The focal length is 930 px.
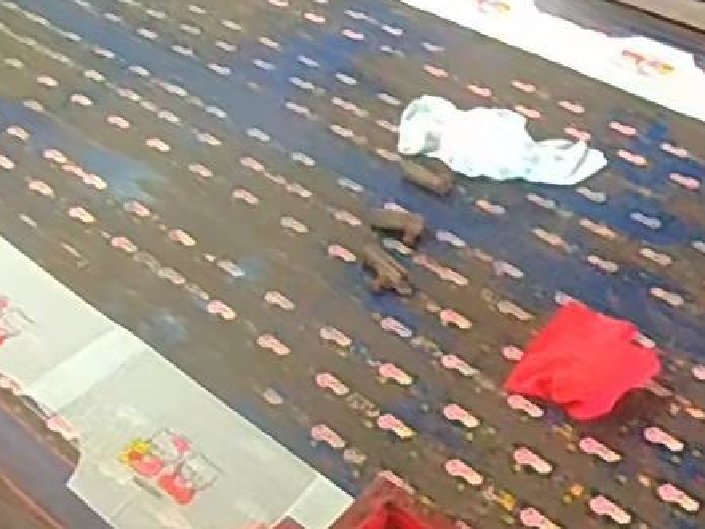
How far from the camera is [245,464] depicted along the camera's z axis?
828mm

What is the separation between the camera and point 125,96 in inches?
50.38

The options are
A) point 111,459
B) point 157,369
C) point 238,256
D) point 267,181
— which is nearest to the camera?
point 111,459

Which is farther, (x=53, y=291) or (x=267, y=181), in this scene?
(x=267, y=181)

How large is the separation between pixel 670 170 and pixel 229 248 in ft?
1.843

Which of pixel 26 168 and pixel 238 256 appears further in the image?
pixel 26 168

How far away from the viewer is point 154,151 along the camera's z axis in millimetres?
1181

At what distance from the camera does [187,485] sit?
807 mm

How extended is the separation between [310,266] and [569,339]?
28.9 cm

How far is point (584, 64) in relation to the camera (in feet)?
4.594

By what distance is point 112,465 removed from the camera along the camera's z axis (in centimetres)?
81.5

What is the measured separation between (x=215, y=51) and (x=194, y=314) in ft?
1.755

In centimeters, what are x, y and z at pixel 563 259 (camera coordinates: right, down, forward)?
(23.5, -0.5, 104.6)

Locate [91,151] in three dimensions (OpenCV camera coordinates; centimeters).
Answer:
(-34.0, -14.8, 120.3)

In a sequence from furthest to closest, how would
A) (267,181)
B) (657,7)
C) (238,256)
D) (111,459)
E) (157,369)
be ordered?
1. (657,7)
2. (267,181)
3. (238,256)
4. (157,369)
5. (111,459)

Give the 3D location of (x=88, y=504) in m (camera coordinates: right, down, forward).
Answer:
(-0.231, 0.210, 0.798)

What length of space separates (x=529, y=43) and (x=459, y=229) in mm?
497

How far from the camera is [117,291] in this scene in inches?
39.14

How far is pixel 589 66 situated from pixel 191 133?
23.70 inches

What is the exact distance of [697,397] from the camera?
90.0 cm

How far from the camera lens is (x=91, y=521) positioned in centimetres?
78.7

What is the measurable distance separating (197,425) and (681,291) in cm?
53.5

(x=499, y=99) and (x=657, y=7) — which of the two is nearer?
(x=499, y=99)
